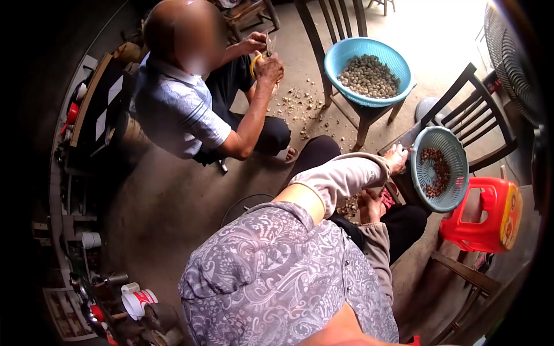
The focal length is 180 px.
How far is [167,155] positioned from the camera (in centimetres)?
117.8

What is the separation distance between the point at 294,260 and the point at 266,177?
2.724ft

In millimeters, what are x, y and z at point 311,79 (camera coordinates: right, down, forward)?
(238, -581, 1021)

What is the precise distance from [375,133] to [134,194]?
6.497 ft

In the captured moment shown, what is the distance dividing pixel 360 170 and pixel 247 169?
75.6 centimetres

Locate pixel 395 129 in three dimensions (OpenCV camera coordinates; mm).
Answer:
(682, -227, 818)

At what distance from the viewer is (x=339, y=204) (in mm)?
866

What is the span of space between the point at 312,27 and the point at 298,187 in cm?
58.4

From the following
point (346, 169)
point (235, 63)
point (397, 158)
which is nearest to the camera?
point (346, 169)

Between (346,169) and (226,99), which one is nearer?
(346,169)

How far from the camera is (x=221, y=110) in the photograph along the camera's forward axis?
736mm

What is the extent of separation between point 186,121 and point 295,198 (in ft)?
1.15

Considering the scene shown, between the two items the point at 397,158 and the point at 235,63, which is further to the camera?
the point at 235,63

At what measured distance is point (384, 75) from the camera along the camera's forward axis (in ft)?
1.77

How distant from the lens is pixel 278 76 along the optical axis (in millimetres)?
540

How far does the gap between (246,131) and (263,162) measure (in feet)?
1.58

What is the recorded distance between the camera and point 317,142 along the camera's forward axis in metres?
0.54

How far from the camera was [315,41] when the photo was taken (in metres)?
0.53

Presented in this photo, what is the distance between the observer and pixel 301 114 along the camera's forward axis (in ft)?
3.29

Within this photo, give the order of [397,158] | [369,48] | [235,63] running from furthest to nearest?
[235,63] → [369,48] → [397,158]

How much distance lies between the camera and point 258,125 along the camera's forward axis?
543mm

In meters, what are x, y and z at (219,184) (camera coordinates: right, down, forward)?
(-0.359, 0.095, 1.117)

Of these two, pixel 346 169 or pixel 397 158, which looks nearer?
pixel 346 169
